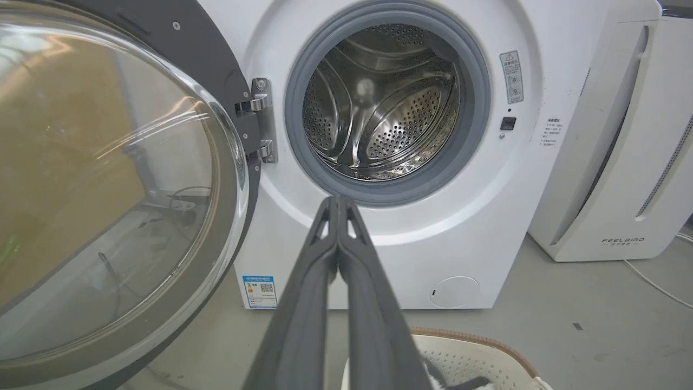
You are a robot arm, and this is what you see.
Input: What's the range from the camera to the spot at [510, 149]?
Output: 460 millimetres
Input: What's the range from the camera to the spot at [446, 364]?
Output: 467 millimetres
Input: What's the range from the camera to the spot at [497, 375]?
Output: 433 millimetres
